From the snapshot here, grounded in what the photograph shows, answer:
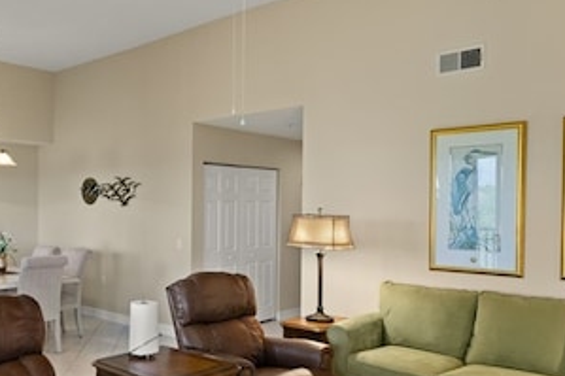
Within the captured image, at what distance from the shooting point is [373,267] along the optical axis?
4984mm

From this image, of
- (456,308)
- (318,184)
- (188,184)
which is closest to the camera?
(456,308)

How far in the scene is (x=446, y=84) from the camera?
187 inches

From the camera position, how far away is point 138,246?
267 inches

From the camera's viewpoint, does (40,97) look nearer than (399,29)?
No

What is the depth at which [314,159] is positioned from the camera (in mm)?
5357

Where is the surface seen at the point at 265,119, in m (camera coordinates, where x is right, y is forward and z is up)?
(-0.22, 6.23, 0.74)

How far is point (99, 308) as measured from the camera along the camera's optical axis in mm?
7203

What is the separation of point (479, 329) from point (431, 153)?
4.58 ft

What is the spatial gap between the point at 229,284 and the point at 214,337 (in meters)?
0.43

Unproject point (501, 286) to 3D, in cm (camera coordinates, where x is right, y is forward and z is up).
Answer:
(155, 447, -73)

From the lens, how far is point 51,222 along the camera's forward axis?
782 cm

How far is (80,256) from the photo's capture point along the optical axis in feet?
21.7

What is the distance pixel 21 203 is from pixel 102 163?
1.66 m

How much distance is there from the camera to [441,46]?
4778 mm

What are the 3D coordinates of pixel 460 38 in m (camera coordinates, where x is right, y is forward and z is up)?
(1.31, 4.70, 1.14)

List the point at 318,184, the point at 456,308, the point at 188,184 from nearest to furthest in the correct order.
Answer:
the point at 456,308 < the point at 318,184 < the point at 188,184

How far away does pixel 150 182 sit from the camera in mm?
6672

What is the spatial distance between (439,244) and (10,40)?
5.27 metres

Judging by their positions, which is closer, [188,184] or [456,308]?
[456,308]

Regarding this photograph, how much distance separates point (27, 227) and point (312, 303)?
4.81 meters

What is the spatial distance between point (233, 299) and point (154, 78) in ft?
12.0

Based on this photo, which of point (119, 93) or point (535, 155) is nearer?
point (535, 155)
